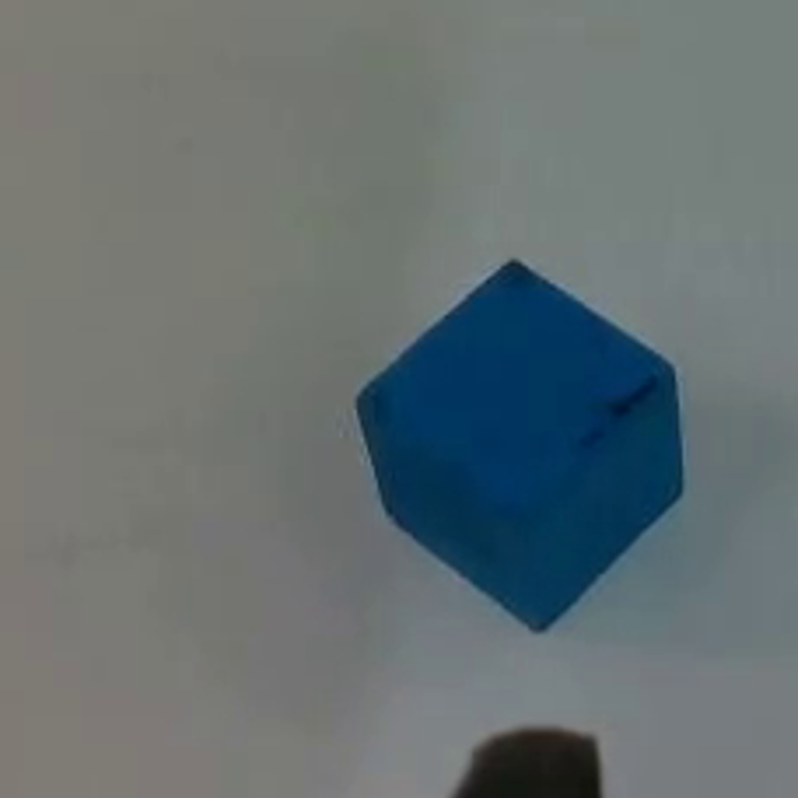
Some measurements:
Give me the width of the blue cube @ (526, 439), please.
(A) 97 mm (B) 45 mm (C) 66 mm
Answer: (C) 66 mm
